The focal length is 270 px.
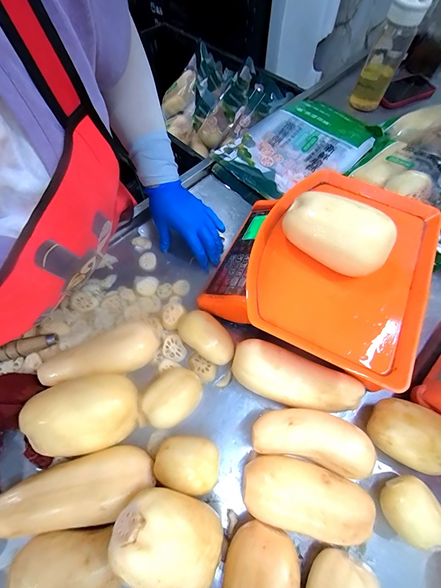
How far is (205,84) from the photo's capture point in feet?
2.672

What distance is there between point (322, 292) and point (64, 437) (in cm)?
36.0

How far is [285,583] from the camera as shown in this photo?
27.3cm

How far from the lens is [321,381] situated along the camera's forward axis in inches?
13.93

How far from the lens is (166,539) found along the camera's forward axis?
0.839 feet

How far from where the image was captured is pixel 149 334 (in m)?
0.373

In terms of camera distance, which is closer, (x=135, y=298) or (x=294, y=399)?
(x=294, y=399)

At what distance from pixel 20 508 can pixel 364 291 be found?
47.5 centimetres

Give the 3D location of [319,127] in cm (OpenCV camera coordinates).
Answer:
(22.6, -38.0, 61.7)

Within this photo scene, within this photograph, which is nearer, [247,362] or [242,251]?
[247,362]

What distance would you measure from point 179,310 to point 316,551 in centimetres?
35.0

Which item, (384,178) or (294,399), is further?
(384,178)

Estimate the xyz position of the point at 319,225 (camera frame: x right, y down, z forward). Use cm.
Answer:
(12.0, -8.3, 32.9)

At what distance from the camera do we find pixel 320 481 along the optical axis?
311 millimetres

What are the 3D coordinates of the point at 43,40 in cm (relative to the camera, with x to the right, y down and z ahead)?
(-11.4, -16.3, 17.4)

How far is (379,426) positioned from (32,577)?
41.1 centimetres

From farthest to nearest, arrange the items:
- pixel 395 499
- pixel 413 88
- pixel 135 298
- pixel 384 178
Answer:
pixel 413 88 > pixel 384 178 > pixel 135 298 > pixel 395 499

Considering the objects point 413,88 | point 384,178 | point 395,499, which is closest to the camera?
point 395,499

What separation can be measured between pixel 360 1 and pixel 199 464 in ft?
4.240

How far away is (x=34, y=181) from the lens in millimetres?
202

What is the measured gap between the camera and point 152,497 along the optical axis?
27.7cm

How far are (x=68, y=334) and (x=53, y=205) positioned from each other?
0.262m

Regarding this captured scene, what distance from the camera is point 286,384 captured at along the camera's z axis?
356 mm
